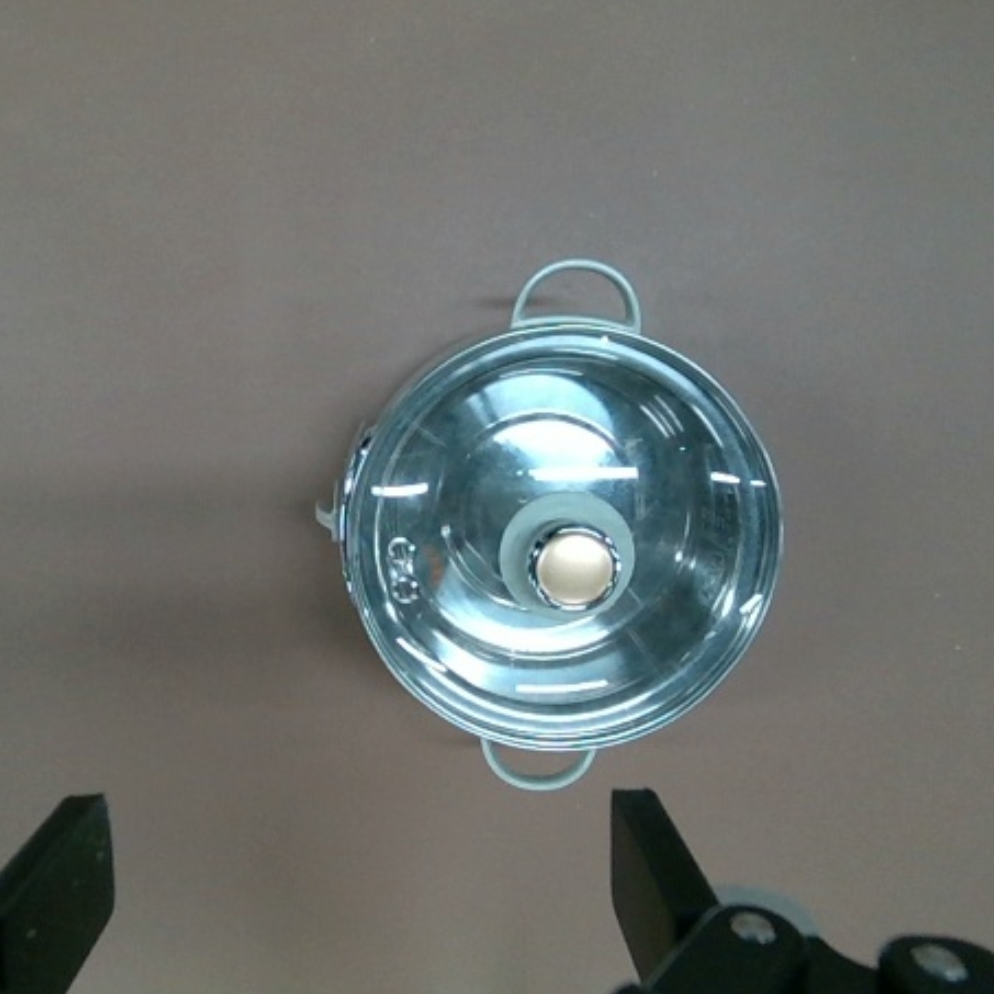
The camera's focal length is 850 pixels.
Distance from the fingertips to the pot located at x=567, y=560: 27 centimetres.
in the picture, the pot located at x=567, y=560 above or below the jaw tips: Above.
